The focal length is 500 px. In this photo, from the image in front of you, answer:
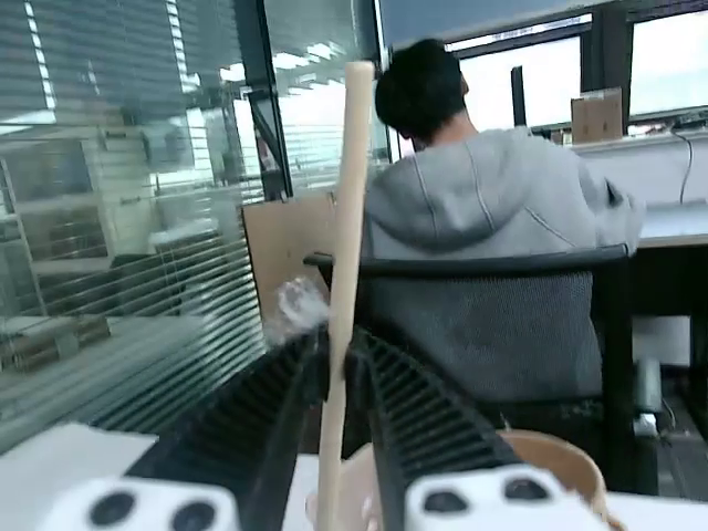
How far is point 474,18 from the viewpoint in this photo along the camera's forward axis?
259.5 cm

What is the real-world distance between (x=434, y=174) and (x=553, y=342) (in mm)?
322

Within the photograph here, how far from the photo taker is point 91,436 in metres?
0.63

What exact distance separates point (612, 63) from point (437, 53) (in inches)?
74.29

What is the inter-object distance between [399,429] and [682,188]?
6.412ft

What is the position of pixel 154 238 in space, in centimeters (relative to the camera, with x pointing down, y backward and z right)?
(-6.0, -109.5, -45.9)

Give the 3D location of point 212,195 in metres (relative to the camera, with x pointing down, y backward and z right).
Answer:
(-0.182, -1.287, -0.389)

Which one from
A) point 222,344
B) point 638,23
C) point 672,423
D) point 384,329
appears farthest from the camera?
point 638,23

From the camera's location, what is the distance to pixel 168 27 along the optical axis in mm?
1236

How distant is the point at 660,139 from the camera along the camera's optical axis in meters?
1.69

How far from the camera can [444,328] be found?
80.5cm

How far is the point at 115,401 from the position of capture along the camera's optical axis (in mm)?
934

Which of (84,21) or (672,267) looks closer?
(84,21)

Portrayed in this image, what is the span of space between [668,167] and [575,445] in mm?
1291

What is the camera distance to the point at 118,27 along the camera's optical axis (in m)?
1.10

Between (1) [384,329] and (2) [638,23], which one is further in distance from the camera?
(2) [638,23]

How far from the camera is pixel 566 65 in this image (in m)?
2.52

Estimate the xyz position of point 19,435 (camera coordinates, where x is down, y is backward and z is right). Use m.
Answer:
(0.267, -0.785, -0.544)

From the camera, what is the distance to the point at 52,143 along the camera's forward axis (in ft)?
3.03

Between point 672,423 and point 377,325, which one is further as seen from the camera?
point 672,423

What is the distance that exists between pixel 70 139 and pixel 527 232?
2.812ft

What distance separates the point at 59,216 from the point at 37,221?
44mm

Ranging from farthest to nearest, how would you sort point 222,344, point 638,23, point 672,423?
1. point 638,23
2. point 672,423
3. point 222,344
